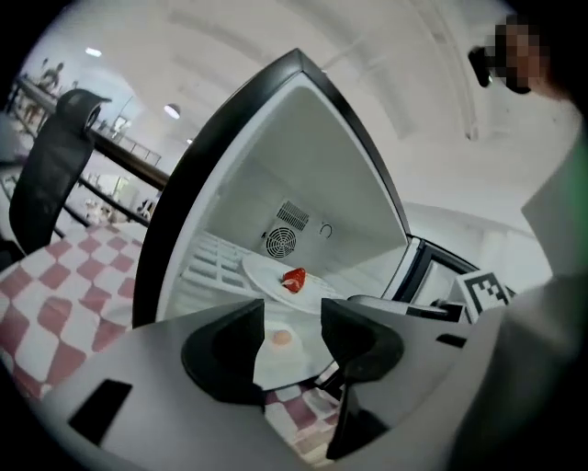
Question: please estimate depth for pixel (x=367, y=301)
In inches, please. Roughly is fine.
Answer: about 5 inches

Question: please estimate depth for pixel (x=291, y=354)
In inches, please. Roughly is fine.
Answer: about 12 inches

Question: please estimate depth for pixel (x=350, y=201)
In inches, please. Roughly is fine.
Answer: about 9 inches

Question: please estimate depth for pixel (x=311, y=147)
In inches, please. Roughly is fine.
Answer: about 6 inches

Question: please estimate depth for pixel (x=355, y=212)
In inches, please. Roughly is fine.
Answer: about 11 inches

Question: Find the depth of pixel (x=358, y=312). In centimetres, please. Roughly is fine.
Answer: about 6 centimetres

